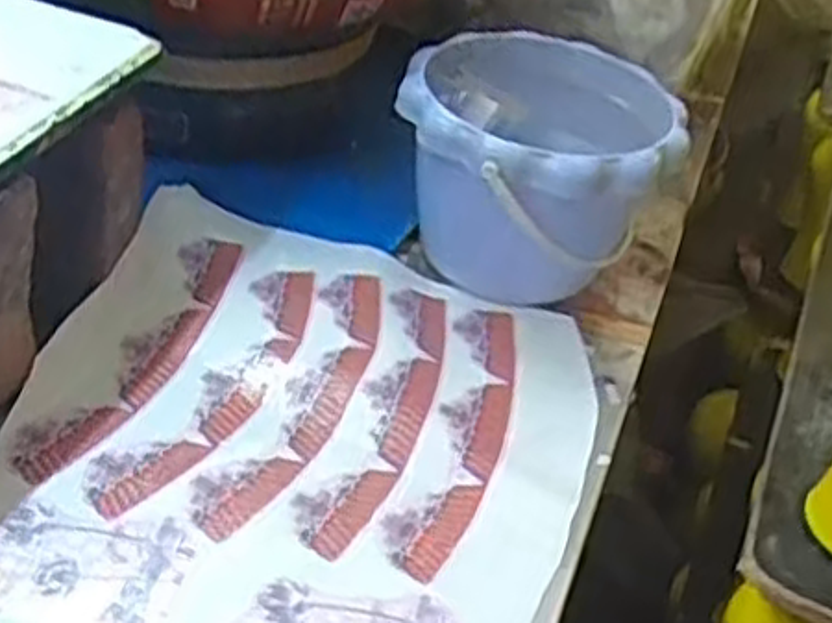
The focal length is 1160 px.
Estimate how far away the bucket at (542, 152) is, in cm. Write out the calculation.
Edges: (397, 113), (687, 113)
Actual span ~ 16.8 cm
Span in pixels = 687 - 397 = 290 px
Depth = focal length * actual span / span in pixels = 1160 * 16.8 / 290 = 67.2 cm
